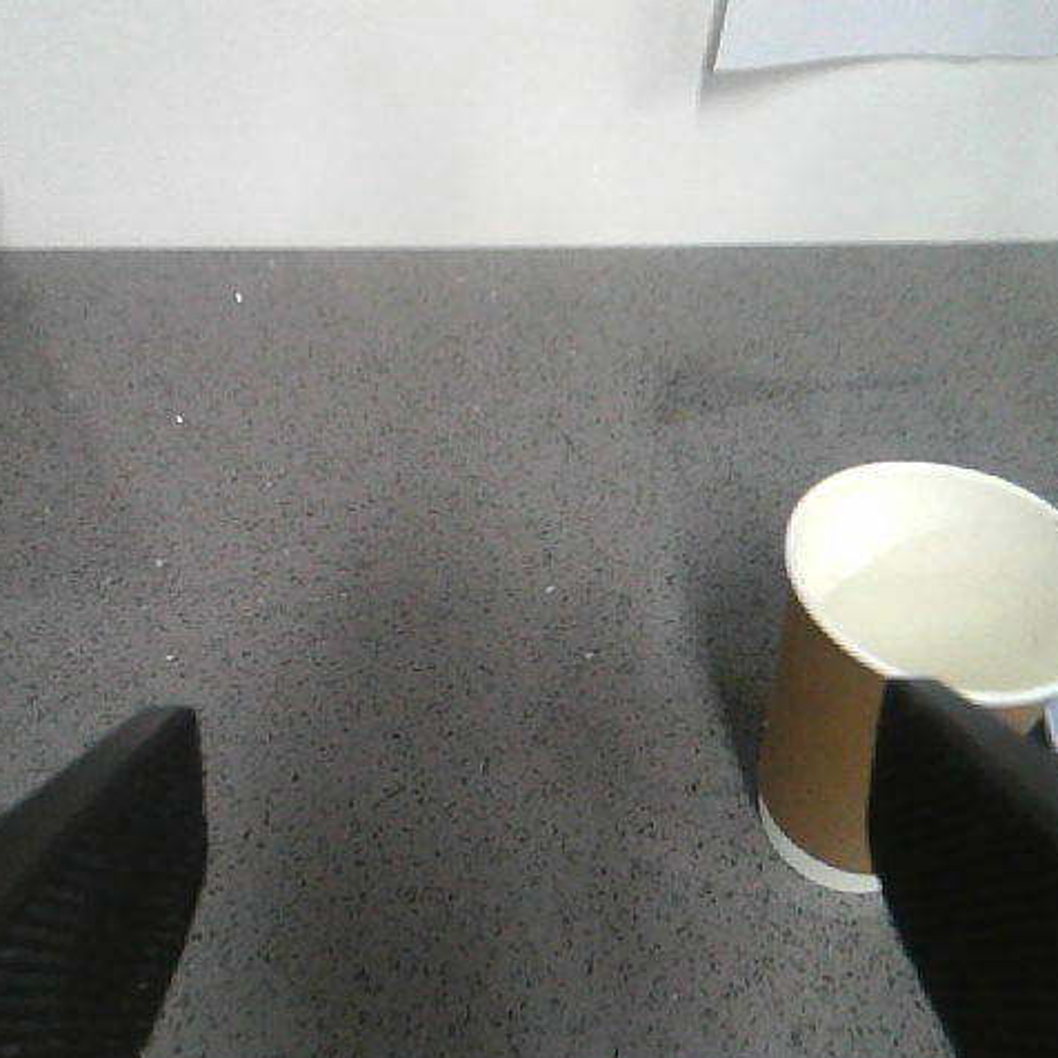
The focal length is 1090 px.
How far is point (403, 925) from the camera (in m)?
0.357
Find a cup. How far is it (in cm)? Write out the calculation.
Position in the image: (941, 572)
Endpoints: (758, 776), (1033, 495)
Size in the image = √((1033 − 758)² + (776 − 495)²) = 393 px
Real size ≈ 12.7 cm
Distance from the camera = focal length × real size / size in the image = 1090 × 12.7 / 393 = 35.2 cm
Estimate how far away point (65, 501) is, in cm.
49.0
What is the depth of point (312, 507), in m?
0.492
